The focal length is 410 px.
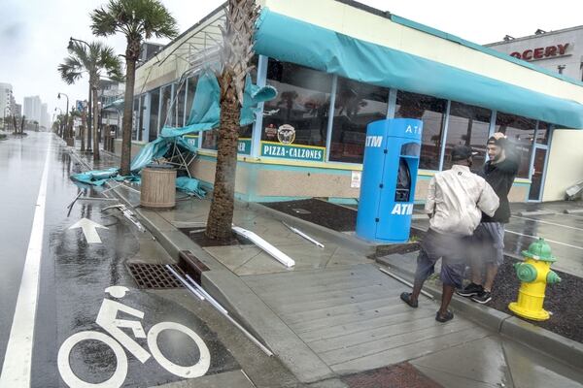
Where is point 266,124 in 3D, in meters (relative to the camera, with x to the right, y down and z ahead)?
(-0.60, -1.69, 9.91)

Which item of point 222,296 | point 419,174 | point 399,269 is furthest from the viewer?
point 419,174

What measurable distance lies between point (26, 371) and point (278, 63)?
27.9 feet

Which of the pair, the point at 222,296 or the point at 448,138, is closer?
the point at 222,296

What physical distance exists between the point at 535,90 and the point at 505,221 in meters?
12.8

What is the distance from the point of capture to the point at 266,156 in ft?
32.4

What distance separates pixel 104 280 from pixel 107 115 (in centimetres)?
4773

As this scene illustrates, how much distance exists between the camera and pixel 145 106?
2086 centimetres

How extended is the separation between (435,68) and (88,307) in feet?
34.1

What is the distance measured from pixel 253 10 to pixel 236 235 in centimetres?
367

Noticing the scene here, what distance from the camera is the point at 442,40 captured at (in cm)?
1220

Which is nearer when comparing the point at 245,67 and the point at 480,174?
the point at 480,174

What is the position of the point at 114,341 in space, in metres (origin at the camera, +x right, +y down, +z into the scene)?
(-1.54, 1.28, 3.53)

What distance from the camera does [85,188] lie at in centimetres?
1216

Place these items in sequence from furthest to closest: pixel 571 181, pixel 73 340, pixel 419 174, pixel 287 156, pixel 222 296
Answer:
pixel 571 181, pixel 419 174, pixel 287 156, pixel 222 296, pixel 73 340

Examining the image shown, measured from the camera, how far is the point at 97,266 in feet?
17.7

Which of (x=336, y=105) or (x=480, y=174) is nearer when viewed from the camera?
(x=480, y=174)

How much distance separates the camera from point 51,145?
40.7m

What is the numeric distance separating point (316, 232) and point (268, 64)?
181 inches

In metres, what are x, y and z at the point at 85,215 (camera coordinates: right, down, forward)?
(-4.24, 0.45, 8.41)

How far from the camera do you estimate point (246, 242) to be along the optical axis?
658 centimetres

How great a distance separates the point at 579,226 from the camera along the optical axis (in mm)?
11664

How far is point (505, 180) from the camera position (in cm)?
471
